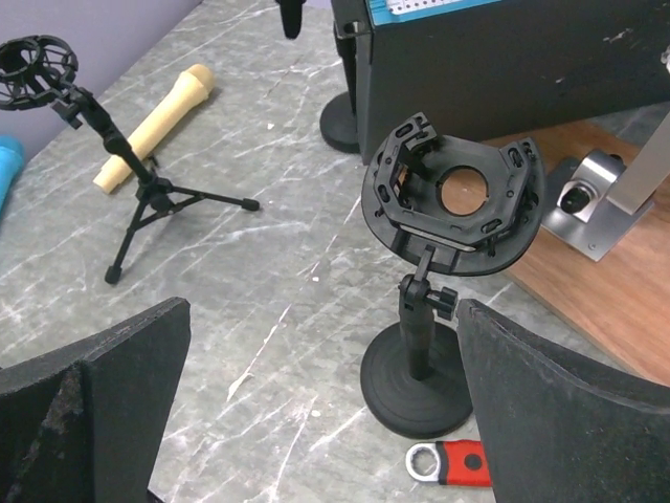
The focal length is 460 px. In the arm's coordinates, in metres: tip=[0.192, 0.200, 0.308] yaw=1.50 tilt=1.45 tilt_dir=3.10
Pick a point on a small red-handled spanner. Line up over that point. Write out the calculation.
Small red-handled spanner: pixel (461, 460)
Spot straight below the gripper: (394, 453)
Error right in the picture ≈ 0.056 m
Error up in the picture ≈ -0.008 m
Picture right, in the arm's axes = (cos(yaw), sin(yaw)) = (cos(1.50), sin(1.50)) = (0.071, 0.997)
Picture up, in the arm's axes = (-sin(yaw), cos(yaw)) = (-0.997, 0.071)
Move = error right × picture right + error up × picture up = 0.056 × (0.071, 0.997) + (-0.008) × (-0.997, 0.071) = (0.012, 0.055) m
New position = tip + move = (0.192, 0.200) + (0.012, 0.055) = (0.204, 0.255) m
Distance to move = √(0.012² + 0.055²) = 0.056 m
Lined up before moving (within 0.02 m)? 0.056 ≥ 0.02, so no
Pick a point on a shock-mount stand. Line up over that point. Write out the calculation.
Shock-mount stand: pixel (28, 68)
Spot straight below the gripper: (394, 453)
Error right in the picture ≈ -0.311 m
Error up in the picture ≈ 0.310 m
Picture right, in the arm's axes = (cos(yaw), sin(yaw)) = (cos(1.50), sin(1.50)) = (0.071, 0.997)
Picture up, in the arm's axes = (-sin(yaw), cos(yaw)) = (-0.997, 0.071)
Move = error right × picture right + error up × picture up = -0.311 × (0.071, 0.997) + 0.310 × (-0.997, 0.071) = (-0.331, -0.288) m
New position = tip + move = (0.192, 0.200) + (-0.331, -0.288) = (-0.139, -0.088) m
Distance to move = √((-0.331)² + (-0.288)²) = 0.439 m
Lined up before moving (within 0.02 m)? 0.439 ≥ 0.02, so no
